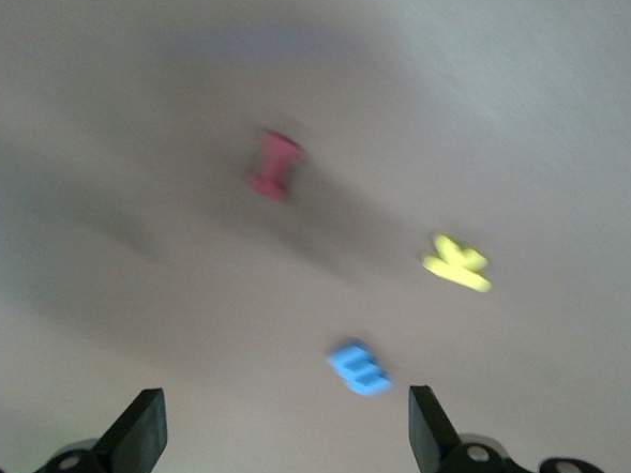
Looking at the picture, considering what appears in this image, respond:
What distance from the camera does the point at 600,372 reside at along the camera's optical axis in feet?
0.847

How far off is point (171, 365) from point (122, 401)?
5.9cm

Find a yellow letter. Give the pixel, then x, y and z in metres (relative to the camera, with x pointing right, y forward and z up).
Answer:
[459,264], at (0.079, 0.227, -0.016)

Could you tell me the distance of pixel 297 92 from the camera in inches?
7.83

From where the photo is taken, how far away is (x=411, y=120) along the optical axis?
0.201 m

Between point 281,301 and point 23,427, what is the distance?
0.251 meters

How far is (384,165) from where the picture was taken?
0.211 meters

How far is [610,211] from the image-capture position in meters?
0.213

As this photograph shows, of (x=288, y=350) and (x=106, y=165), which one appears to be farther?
(x=288, y=350)

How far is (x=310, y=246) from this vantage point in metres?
0.234

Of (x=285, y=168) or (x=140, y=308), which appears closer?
(x=285, y=168)

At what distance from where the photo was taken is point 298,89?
0.198 meters

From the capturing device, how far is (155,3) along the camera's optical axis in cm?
18.6

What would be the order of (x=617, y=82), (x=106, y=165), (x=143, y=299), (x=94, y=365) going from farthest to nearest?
(x=94, y=365), (x=143, y=299), (x=106, y=165), (x=617, y=82)

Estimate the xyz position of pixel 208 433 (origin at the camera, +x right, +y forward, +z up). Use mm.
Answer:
(-81, 310, -150)

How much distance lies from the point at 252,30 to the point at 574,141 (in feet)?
0.531

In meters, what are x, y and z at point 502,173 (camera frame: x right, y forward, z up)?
(0.094, 0.209, 0.032)

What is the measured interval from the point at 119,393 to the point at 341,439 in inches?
6.52
